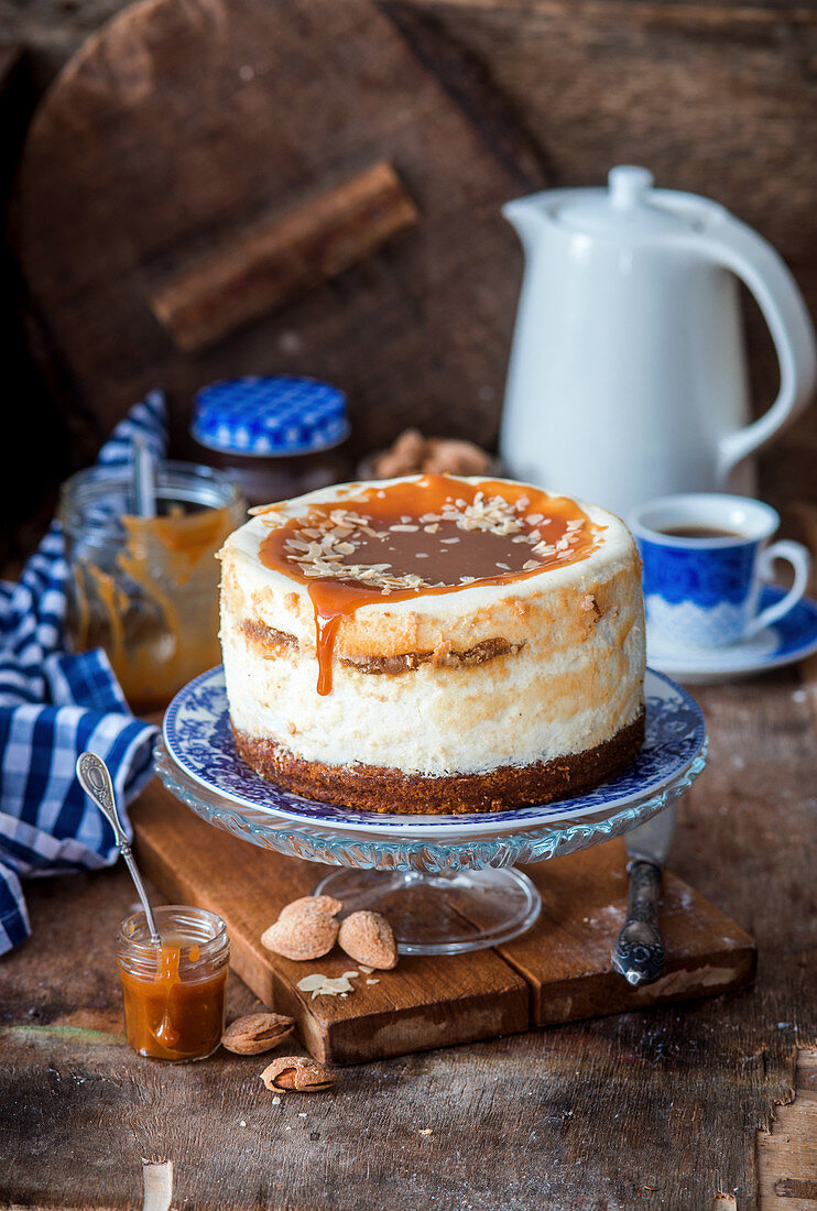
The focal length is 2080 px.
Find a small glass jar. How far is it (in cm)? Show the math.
Pixel: (146, 574)
Opposite edges: (146, 710), (159, 462)
Span in the image = √((159 − 146)² + (710 − 462)²) = 248 px
True span ≈ 14.0 cm
Depth = focal length × true span / span in the image = 2080 × 14.0 / 248 = 117.4 cm
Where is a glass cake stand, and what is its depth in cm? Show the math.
Pixel: (426, 851)
Opposite edges: (165, 784), (668, 803)
Span in the image = √((668 − 165)² + (803 − 784)²) = 503 px
True span ≈ 22.2 cm
Depth = focal length × true span / span in the image = 2080 × 22.2 / 503 = 91.8 cm
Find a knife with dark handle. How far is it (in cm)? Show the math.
Pixel: (643, 903)
Opposite edges: (635, 988), (665, 808)
Span in the image = √((665 − 635)² + (988 − 808)²) = 182 px
True span ≈ 8.1 cm
Depth = focal length × true span / span in the image = 2080 × 8.1 / 182 = 92.6 cm
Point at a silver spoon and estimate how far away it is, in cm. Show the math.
Pixel: (108, 808)
Opposite edges: (86, 752), (161, 944)
Span in the image = √((161 − 86)² + (944 − 752)²) = 206 px
True span ≈ 9.1 cm
Depth = focal length × true span / span in the image = 2080 × 9.1 / 206 = 91.9 cm
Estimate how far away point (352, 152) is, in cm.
141.3
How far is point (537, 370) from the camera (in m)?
1.322
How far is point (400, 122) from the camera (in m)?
1.401
